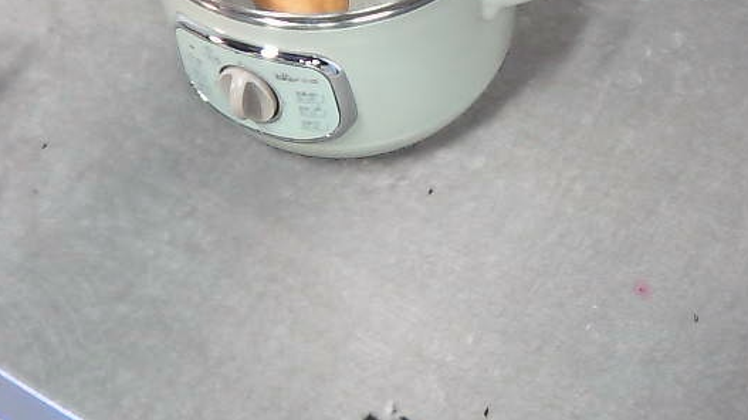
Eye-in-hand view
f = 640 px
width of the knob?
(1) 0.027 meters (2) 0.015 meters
1
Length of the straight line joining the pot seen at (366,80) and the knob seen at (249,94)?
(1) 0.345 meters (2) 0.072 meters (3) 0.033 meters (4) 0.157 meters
2
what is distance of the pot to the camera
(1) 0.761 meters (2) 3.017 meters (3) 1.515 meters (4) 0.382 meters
4
